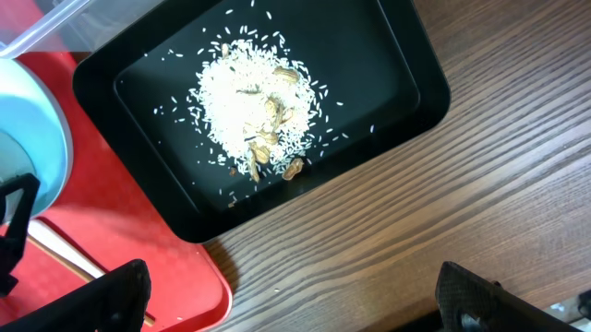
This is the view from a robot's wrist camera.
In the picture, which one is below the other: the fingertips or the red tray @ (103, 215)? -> the fingertips
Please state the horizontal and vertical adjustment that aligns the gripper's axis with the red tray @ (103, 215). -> left by 8.2 in and down by 4.5 in
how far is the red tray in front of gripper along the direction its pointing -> 7.9 in
